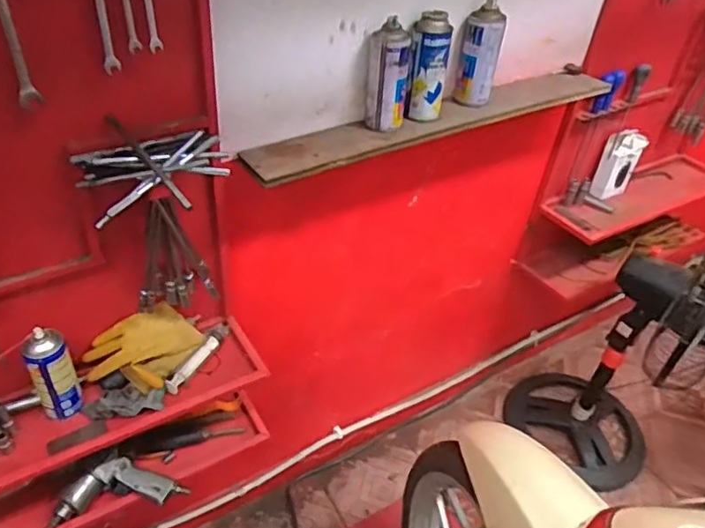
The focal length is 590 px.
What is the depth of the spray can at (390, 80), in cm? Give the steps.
Endpoints: (392, 15), (385, 131)
True span ≈ 19.2 cm
Span in pixels = sqrt((392 - 385)^2 + (131 - 15)^2) = 116 px
Depth = focal length * true span / span in pixels = 590 * 19.2 / 116 = 97.7 cm
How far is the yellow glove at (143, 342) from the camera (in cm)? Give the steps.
Endpoints: (166, 303), (91, 382)
True span ≈ 18.8 cm
Span in pixels = sqrt((166 - 91)^2 + (382 - 303)^2) = 109 px
Depth = focal length * true span / span in pixels = 590 * 18.8 / 109 = 101.8 cm
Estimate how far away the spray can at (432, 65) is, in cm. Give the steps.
Endpoints: (435, 9), (421, 121)
True span ≈ 19.3 cm
Span in pixels = sqrt((435 - 421)^2 + (121 - 9)^2) = 113 px
Depth = focal length * true span / span in pixels = 590 * 19.3 / 113 = 100.8 cm
